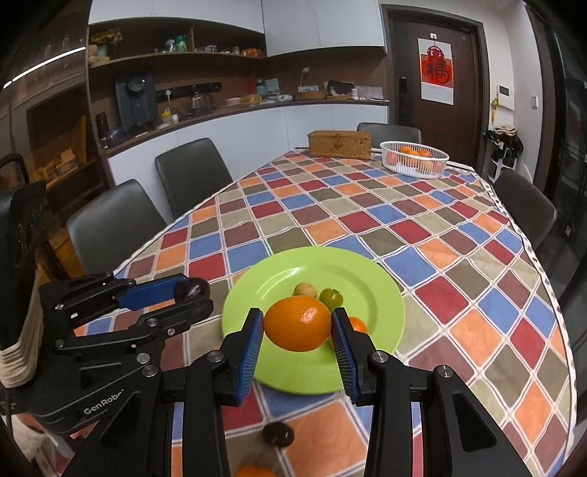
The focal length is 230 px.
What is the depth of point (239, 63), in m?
1.470
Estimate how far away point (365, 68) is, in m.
1.433
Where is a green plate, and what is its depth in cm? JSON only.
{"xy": [367, 279], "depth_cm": 29.2}
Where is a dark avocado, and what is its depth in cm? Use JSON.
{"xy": [191, 289], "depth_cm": 14.7}
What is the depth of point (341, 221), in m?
0.444
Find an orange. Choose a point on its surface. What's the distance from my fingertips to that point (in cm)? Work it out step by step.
Where the fingertips would meet: pixel (298, 315), depth ≈ 12.9 cm
Orange: pixel (297, 323), depth ≈ 11.5 cm
Ahead = object depth - fingertip depth = 11.5 - 12.9 = -1.4 cm
Right of the fingertips ≈ -0.1 cm
Down from the fingertips ≈ 0.1 cm
Straight-line distance = √(ahead² + right² + down²) = √((-1.4)² + (-0.1)² + 0.1²) = 1.4 cm
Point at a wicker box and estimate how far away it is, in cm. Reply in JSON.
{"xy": [339, 144], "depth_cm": 80.3}
